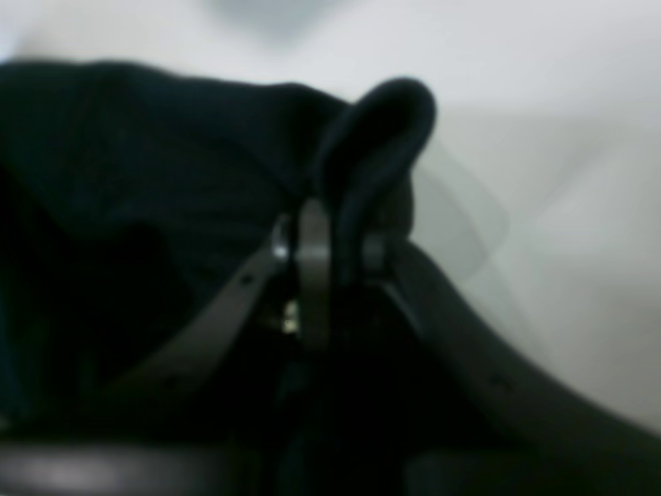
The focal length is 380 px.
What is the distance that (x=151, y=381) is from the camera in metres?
0.056

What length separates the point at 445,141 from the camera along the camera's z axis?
0.113 meters

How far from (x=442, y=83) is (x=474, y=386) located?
0.088 m

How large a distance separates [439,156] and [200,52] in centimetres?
9.2

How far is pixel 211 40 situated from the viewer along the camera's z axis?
0.434 feet

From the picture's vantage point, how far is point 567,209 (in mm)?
104

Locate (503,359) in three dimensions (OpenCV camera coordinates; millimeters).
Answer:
(29, 18, 62)

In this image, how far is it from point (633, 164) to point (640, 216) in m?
0.014

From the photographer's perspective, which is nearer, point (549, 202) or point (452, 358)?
point (452, 358)

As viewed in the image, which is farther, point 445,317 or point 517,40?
point 517,40

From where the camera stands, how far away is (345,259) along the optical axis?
0.314ft

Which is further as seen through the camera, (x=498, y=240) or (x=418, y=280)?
(x=498, y=240)

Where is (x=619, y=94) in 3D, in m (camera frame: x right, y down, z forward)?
(0.074, -0.039, 0.095)

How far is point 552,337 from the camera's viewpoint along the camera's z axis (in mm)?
112

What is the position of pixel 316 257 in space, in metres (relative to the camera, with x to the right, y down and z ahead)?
(-0.003, 0.002, 0.092)

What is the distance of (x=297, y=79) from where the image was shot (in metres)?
0.123

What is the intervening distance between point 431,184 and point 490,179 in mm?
17

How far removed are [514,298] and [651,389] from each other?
44mm

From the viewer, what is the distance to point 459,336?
2.62 inches

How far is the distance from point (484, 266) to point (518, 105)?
1.86 inches

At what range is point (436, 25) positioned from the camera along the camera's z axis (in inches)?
4.19
